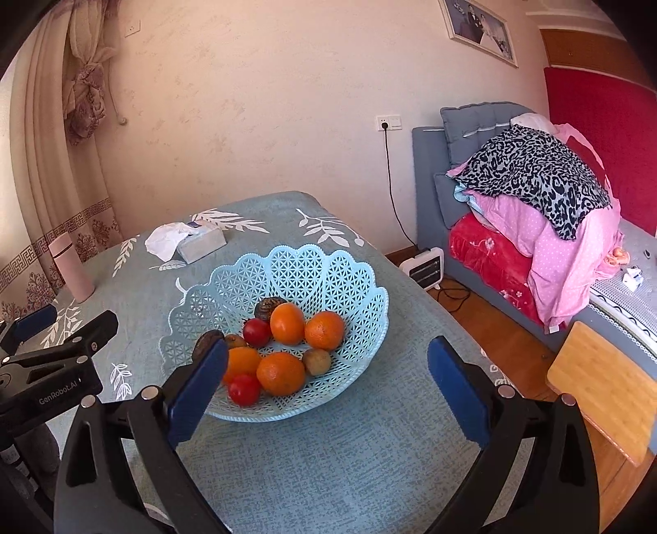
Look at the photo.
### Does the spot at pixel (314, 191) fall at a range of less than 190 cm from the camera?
Yep.

